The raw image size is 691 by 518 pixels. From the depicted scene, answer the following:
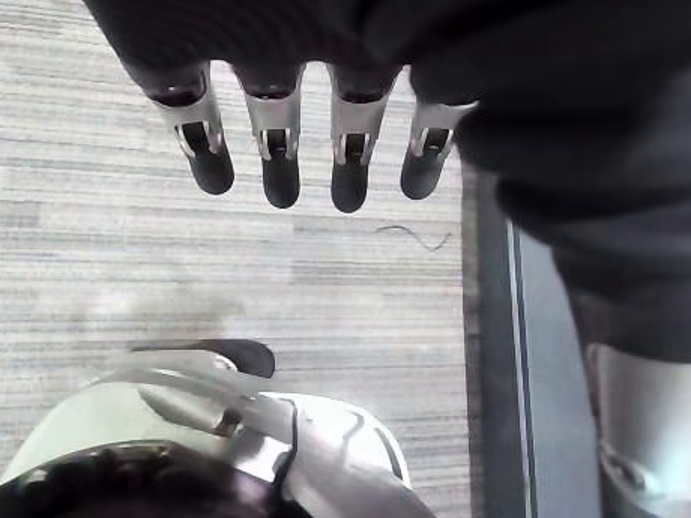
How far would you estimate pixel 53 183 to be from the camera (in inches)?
21.73

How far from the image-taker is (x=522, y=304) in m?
0.562

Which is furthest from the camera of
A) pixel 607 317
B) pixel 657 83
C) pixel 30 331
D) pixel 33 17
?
pixel 33 17

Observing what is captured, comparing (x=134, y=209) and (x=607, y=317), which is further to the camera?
(x=134, y=209)

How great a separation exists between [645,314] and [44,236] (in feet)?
2.031

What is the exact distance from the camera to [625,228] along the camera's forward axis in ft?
0.215

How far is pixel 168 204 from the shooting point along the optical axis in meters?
0.581

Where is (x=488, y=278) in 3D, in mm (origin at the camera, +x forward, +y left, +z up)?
(639, -198, -28)

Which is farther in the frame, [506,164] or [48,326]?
[48,326]

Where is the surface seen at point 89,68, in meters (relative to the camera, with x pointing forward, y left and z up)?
(0.583, 0.315, 0.233)

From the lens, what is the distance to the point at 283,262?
60.6 centimetres

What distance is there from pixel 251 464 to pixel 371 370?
505 mm

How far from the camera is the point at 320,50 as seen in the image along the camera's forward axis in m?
0.087

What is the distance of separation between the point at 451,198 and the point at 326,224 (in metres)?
0.191

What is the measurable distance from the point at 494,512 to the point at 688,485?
0.664 metres

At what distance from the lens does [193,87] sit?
11.6 cm

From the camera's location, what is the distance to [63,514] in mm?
98

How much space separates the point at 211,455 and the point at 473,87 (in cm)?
11.7

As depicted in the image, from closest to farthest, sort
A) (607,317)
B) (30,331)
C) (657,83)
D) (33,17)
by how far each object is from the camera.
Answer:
(657,83) < (607,317) < (30,331) < (33,17)

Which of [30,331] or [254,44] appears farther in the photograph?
[30,331]

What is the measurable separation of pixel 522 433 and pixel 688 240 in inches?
22.11

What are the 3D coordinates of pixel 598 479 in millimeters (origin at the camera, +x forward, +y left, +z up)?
(555, -316, -276)

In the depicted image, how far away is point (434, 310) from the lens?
2.151 ft
